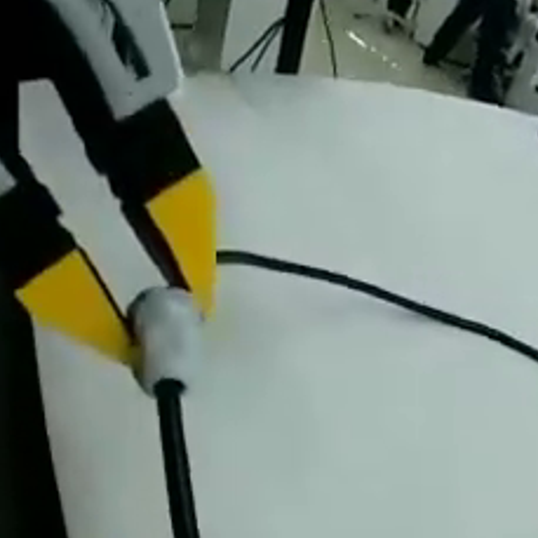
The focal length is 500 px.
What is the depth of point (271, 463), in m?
0.237
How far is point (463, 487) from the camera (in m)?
0.239
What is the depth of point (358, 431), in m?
0.254
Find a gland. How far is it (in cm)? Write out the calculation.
Position in the image: (163, 339)
Edge pixels: (136, 342), (201, 334)
Apparent span = sqrt((201 - 136)^2 + (342 - 334)^2) = 65 px
Actual span ≈ 1.8 cm
Distance from the camera = focal length * actual span / apparent span = 500 * 1.8 / 65 = 13.8 cm
